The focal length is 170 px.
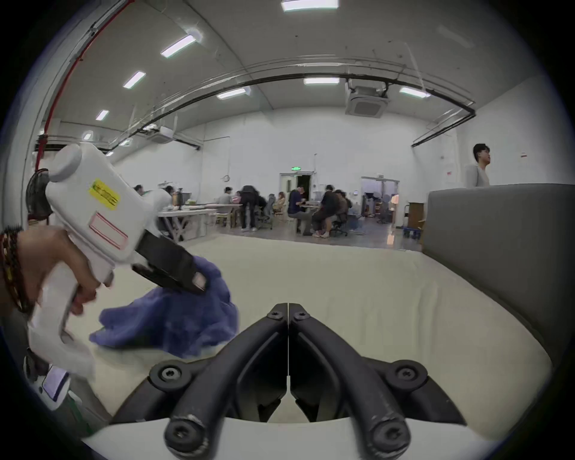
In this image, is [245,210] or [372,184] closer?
[245,210]

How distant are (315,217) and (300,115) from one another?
538.1cm

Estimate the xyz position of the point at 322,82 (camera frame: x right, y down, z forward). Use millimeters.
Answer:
(1215, -5150, 4374)

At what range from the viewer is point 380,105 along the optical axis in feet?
9.482

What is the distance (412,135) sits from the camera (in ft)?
17.972

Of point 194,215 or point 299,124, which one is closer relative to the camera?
point 194,215

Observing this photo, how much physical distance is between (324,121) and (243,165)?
13.726ft

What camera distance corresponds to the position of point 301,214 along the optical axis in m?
4.219

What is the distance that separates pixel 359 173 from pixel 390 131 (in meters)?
2.587

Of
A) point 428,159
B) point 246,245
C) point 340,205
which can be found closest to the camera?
point 246,245

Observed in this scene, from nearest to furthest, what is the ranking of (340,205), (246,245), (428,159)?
(246,245) → (340,205) → (428,159)

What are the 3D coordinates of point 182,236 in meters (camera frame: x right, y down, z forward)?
(-0.952, 0.059, 1.353)

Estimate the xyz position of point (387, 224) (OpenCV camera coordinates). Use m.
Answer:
(4.383, -0.249, 6.607)

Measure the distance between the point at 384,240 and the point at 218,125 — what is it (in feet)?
29.766

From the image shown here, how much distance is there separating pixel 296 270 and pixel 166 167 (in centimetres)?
1042.8

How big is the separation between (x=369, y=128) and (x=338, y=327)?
26.452 ft

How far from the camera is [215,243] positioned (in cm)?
125.8

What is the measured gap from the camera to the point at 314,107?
249.05 inches

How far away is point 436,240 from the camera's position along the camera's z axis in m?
0.915

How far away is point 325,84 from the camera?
4.604 metres

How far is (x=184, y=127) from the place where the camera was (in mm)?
7532

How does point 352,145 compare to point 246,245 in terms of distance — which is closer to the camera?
point 246,245

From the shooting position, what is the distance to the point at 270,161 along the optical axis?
23.420 feet
